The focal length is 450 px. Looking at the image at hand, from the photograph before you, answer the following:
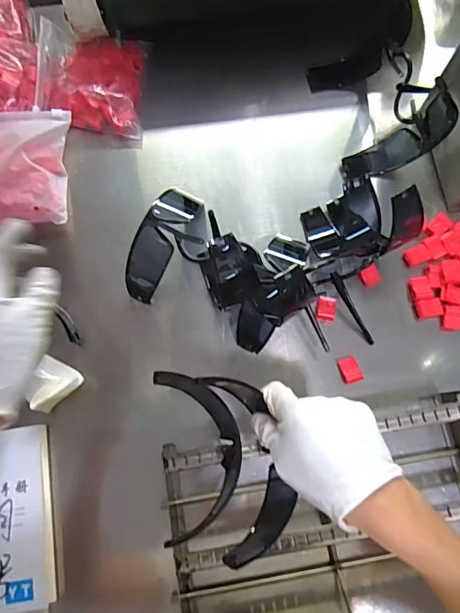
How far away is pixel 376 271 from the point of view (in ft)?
1.716

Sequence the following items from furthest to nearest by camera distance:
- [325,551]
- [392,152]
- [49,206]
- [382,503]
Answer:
1. [392,152]
2. [49,206]
3. [325,551]
4. [382,503]

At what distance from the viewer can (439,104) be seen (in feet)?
1.596

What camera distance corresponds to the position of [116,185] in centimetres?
56.0

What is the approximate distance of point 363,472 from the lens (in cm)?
30.6

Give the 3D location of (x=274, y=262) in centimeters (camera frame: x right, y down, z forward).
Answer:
(4.8, -4.7, 47.8)

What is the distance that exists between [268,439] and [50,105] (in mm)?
478

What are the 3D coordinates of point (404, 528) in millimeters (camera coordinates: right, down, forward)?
(114, 144, 290)

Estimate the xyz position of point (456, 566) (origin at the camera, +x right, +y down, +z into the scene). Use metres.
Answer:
(0.143, 0.164, 0.282)

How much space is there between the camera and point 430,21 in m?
0.743

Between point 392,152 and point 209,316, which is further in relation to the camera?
point 392,152

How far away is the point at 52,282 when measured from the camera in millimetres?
347

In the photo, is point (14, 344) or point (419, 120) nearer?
point (14, 344)

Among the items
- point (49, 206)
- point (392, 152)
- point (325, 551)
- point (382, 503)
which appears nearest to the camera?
point (382, 503)

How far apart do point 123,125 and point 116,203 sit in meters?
0.102

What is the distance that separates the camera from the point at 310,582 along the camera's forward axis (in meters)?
0.464

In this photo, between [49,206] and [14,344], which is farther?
[49,206]

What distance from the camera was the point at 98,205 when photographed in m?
0.554

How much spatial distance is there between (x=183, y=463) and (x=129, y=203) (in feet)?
1.043

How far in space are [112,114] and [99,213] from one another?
127 millimetres

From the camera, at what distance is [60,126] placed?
1.773 feet

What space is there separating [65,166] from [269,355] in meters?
0.347
